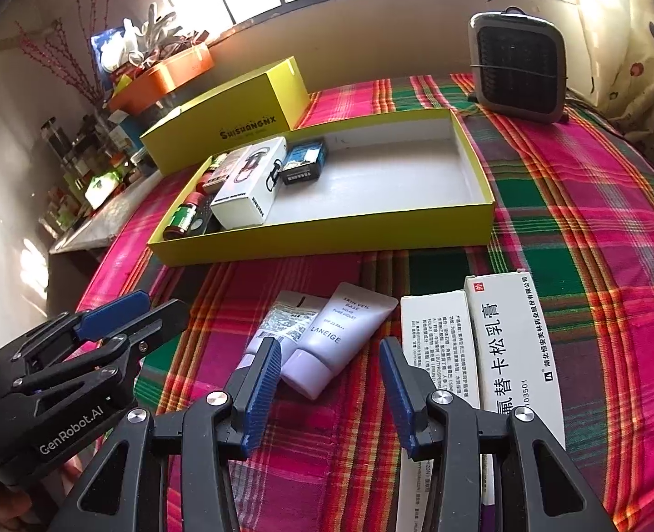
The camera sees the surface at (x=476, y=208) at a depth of 13.5 centimeters.
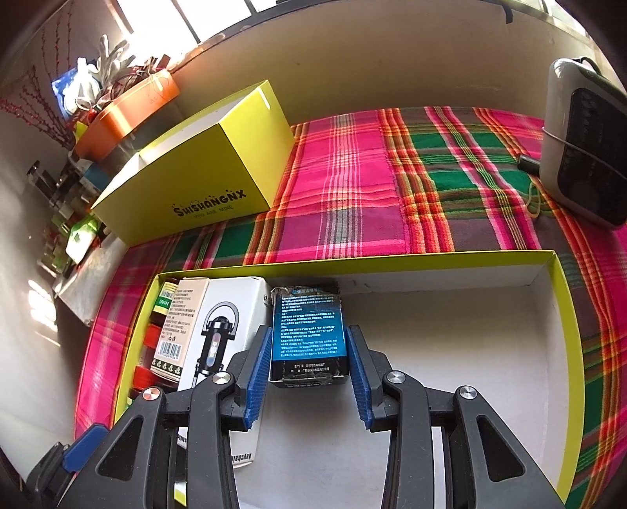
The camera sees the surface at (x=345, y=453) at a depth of 9.6 centimeters.
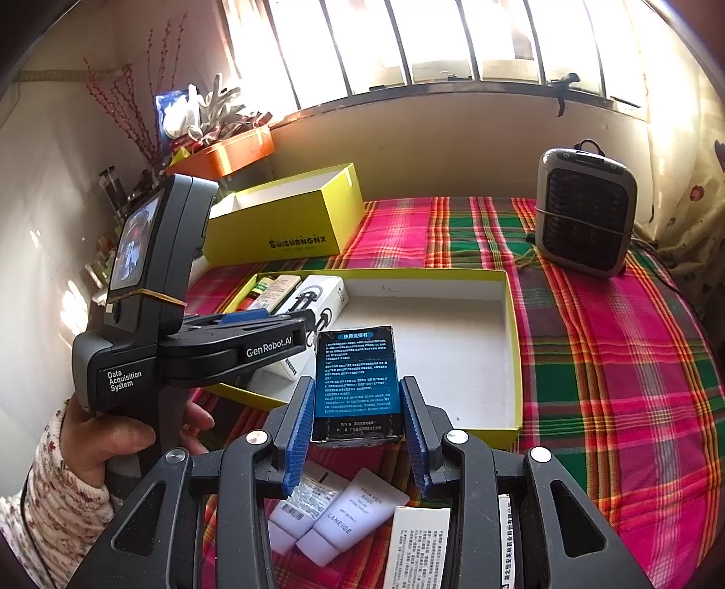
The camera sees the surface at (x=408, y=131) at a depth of 49.2 centimeters.
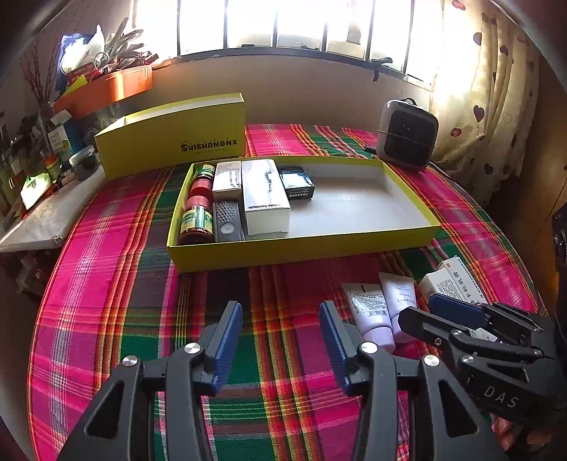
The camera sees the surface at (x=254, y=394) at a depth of 12.1 centimeters.
